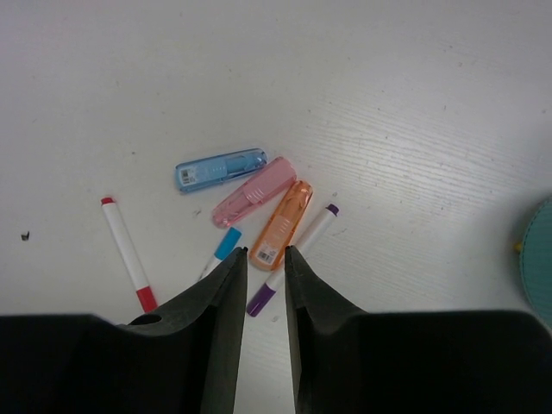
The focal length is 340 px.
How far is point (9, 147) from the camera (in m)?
0.339
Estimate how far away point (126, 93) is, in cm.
33.5
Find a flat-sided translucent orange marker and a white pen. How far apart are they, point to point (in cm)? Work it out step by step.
Flat-sided translucent orange marker: at (267, 252), depth ≈ 29.8 cm
White pen: at (326, 216), depth ≈ 30.3 cm
Difference in the image plane ≈ 6.1 cm
Depth difference = 30.3 - 29.8 = 0.5 cm
Straight-line distance = √(difference in the image plane² + depth difference²) = √(6.1² + 0.5²) = 6.1 cm
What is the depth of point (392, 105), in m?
0.316
